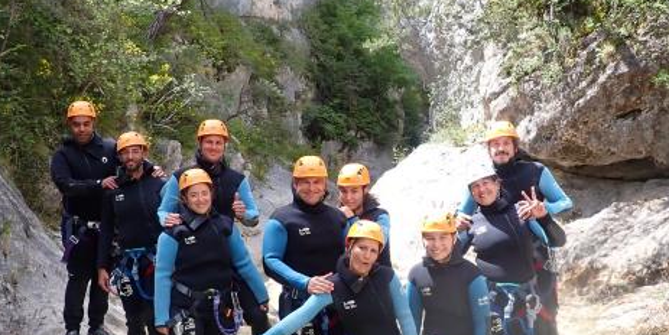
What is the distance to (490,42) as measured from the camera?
613 inches

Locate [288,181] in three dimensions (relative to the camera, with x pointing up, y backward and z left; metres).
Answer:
(-0.47, -25.38, 1.58)

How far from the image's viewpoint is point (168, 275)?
543 centimetres

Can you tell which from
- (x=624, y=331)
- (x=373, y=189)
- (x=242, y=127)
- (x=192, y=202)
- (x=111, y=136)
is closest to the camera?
(x=192, y=202)

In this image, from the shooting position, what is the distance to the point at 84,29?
1239 centimetres

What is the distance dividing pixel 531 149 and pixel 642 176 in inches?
78.5

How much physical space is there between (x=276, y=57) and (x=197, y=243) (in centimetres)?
2513

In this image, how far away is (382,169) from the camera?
32.2 meters

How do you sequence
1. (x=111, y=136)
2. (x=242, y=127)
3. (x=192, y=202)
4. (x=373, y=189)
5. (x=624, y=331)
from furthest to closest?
(x=242, y=127) > (x=373, y=189) > (x=111, y=136) > (x=624, y=331) > (x=192, y=202)

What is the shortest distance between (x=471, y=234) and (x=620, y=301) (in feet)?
16.3

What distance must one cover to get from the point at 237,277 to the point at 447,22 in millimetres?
12948

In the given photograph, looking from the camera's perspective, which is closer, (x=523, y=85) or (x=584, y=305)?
(x=584, y=305)

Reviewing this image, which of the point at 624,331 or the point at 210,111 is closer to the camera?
the point at 624,331

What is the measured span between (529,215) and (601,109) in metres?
7.70

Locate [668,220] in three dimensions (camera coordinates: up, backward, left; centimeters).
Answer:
(-77, -1085, -484)

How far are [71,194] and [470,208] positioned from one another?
348 centimetres

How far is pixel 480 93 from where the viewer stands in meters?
16.5

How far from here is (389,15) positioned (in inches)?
642

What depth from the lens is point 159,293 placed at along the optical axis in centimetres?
540

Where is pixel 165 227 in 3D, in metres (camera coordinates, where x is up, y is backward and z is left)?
(-0.45, -5.48, 1.25)

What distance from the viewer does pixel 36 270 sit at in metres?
7.88

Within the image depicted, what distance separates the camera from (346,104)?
107 ft

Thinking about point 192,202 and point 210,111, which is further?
point 210,111
